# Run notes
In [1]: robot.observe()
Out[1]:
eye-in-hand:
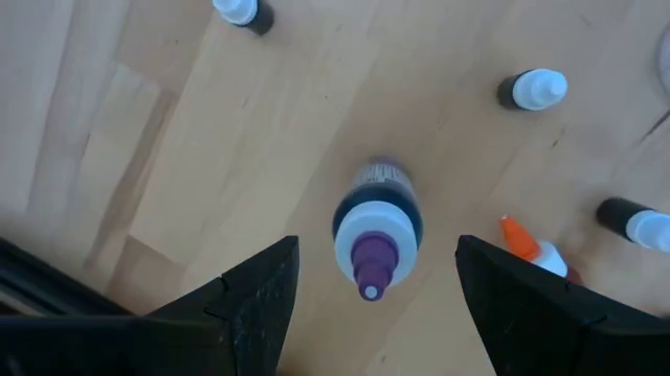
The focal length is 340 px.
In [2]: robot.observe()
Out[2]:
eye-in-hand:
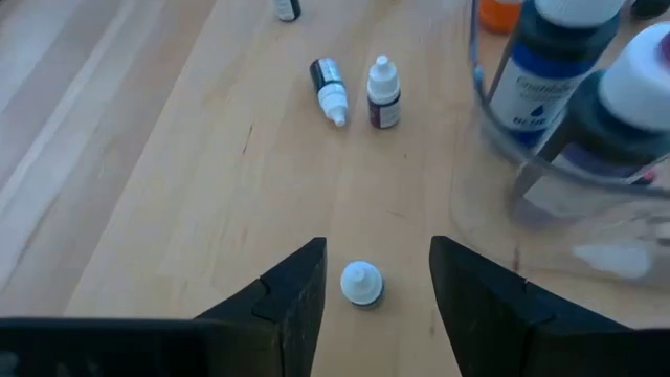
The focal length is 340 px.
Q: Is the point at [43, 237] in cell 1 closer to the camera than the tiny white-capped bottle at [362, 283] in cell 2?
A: No
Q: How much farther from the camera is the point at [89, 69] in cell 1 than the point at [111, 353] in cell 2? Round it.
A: 17 cm
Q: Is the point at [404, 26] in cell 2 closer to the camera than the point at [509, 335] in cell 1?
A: No
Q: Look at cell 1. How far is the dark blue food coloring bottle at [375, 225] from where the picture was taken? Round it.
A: 11 cm
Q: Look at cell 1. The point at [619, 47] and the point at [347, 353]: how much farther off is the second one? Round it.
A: 6 cm
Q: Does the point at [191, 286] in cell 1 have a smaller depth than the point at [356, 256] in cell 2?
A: No
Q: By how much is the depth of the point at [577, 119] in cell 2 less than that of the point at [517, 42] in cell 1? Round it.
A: 5 cm
